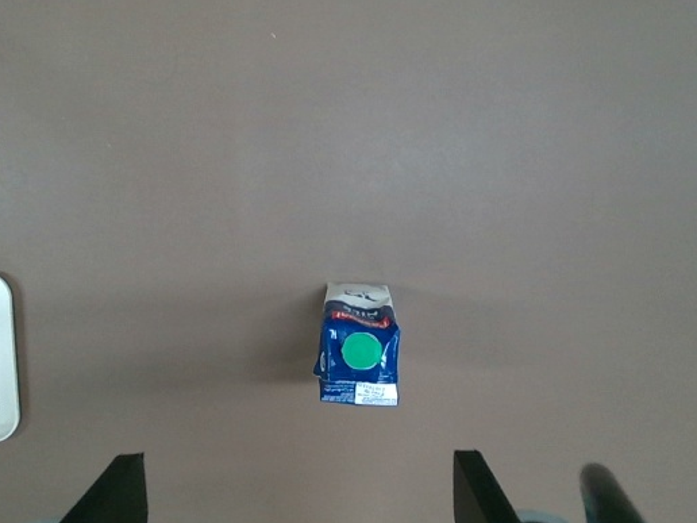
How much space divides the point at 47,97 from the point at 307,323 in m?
0.418

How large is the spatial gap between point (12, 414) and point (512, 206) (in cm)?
68.4

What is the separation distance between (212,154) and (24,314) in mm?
313

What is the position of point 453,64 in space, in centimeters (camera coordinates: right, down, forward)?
(12.5, -23.6, 63.2)

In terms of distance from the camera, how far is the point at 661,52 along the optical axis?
63.7 cm

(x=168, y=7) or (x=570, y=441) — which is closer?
(x=168, y=7)

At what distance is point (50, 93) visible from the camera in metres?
0.621

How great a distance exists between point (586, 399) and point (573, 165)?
11.75 inches

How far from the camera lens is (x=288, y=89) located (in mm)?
629

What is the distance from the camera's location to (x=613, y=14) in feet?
2.070

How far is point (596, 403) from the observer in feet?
2.220

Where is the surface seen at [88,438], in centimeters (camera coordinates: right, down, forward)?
(-33.8, 23.0, 66.3)

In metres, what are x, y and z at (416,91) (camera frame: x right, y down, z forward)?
(0.082, -0.205, 0.633)

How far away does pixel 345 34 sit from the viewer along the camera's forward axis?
62.5 cm

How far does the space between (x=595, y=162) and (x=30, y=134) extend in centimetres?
69.1

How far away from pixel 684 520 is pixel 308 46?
0.782 m

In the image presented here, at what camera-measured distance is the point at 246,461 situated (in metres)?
0.671

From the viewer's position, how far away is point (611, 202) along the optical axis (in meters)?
0.653

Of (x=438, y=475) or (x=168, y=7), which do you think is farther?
(x=438, y=475)

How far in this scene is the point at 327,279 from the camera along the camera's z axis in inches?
25.68
